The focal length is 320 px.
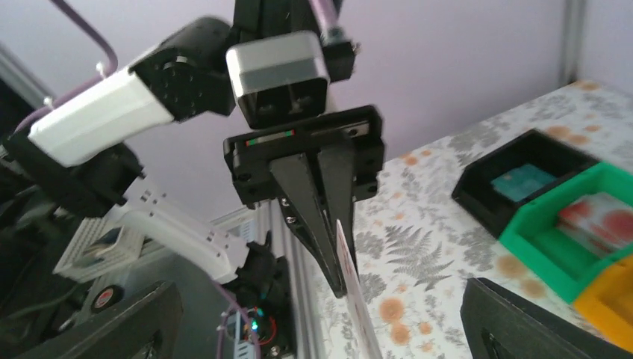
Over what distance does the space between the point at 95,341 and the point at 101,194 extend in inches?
14.21

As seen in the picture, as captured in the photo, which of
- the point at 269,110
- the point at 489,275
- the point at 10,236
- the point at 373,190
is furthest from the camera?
the point at 10,236

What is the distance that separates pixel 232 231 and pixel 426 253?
475 millimetres

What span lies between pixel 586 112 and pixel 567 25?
0.192m

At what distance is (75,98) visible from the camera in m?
0.304

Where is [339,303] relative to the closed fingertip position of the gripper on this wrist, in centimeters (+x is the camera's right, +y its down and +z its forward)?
(3.5, 17.6, 46.1)

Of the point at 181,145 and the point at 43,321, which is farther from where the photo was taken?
the point at 43,321

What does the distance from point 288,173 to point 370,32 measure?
0.542 m

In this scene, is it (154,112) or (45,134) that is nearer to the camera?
(154,112)

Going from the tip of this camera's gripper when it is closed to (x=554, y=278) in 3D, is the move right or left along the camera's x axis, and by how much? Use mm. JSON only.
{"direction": "right", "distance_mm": 311}

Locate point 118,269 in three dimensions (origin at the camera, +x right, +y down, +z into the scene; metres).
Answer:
(-0.545, 0.238, 0.867)

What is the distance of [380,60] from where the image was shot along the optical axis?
2.164ft

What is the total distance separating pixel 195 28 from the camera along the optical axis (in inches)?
9.80

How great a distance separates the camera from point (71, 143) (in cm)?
32.4

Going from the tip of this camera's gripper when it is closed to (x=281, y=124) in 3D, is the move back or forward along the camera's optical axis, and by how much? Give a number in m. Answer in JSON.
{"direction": "forward", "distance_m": 0.089}

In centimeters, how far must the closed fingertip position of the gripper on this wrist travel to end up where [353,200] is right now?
8.6

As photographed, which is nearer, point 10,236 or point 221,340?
point 221,340

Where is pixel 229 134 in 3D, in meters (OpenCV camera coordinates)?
(-0.196, -0.107, 0.711)

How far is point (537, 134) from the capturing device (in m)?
0.546

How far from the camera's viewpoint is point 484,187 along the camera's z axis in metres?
0.584

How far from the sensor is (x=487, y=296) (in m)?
0.084

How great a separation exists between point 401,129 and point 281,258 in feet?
1.346

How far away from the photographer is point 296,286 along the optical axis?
24.25 inches

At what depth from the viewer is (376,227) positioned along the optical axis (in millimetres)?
641

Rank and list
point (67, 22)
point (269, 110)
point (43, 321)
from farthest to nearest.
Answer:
point (43, 321), point (67, 22), point (269, 110)

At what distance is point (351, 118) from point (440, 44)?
57.4 centimetres

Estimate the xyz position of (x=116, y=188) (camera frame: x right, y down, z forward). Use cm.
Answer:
(-24.2, 0.7, 38.3)
